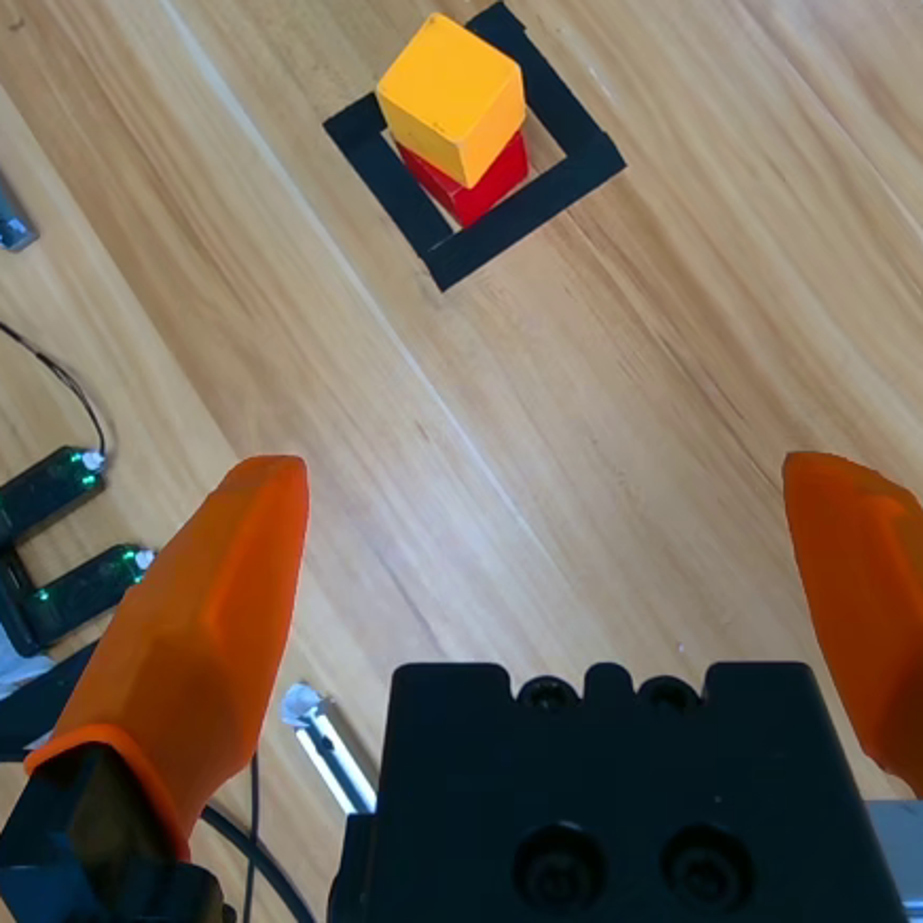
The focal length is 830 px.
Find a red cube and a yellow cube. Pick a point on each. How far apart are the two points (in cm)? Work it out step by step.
Red cube: pixel (464, 202), depth ≈ 35.7 cm
Yellow cube: pixel (451, 96), depth ≈ 30.2 cm
Gap in the image plane ≈ 2.3 cm
Depth gap = 35.7 - 30.2 = 5.5 cm
Straight-line distance = sqrt(gap in the image plane^2 + depth gap^2) = sqrt(2.3^2 + 5.5^2) = 6.0 cm
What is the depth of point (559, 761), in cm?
7.4
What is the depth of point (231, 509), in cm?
11.8
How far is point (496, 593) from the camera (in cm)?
36.2
